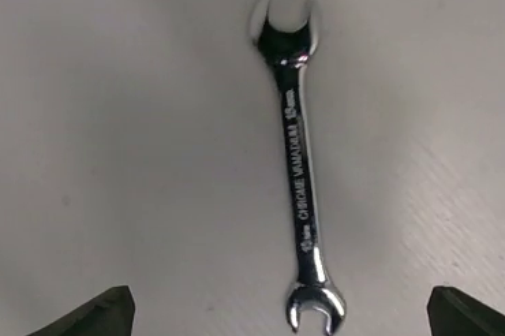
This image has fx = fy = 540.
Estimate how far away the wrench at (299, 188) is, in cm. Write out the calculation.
Physical span ≈ 12.8 cm
Edge pixels: (284, 31), (311, 309)
Span in pixels = √((311 - 284)² + (309 - 31)²) = 279 px
Distance from the camera = focal length · physical span / span in pixels = 540 · 12.8 / 279 = 24.8 cm
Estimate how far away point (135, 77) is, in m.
0.24
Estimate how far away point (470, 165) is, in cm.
24.3
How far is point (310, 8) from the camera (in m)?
0.23
